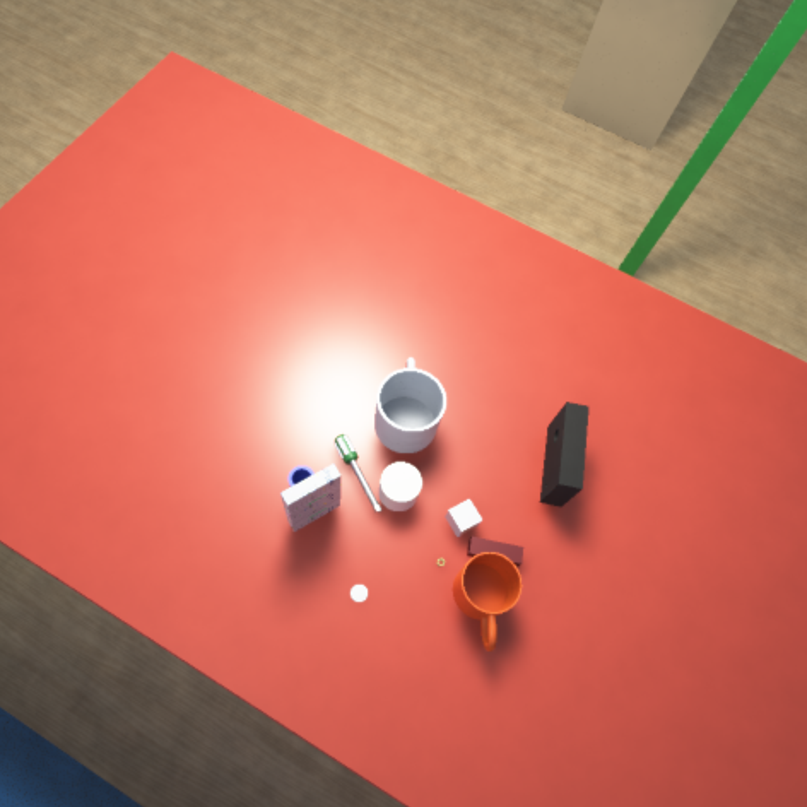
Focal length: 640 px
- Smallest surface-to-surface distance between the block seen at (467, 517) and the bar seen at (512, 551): 1.0 cm
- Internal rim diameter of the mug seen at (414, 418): 8.5 cm
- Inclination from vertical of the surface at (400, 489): 89 deg
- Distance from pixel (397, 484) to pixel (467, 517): 10.2 cm
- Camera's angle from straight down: 26 deg
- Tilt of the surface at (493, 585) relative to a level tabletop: 1 deg
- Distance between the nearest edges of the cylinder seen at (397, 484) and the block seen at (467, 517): 4.4 cm
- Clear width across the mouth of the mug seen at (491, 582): 7.0 cm
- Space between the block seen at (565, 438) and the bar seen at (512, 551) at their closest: 7.4 cm
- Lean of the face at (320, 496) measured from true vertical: 1 deg
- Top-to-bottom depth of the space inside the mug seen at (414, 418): 7.9 cm
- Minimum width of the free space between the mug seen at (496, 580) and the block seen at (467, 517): 3.9 cm
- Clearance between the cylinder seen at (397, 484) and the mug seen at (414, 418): 3.1 cm
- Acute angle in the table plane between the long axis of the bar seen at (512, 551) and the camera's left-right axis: 10 deg
